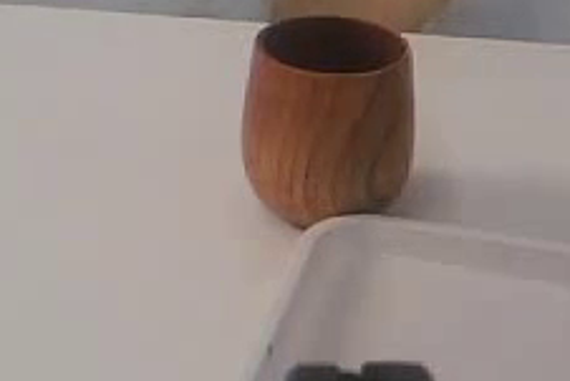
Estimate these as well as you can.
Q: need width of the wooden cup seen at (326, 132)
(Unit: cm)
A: 7.0 cm
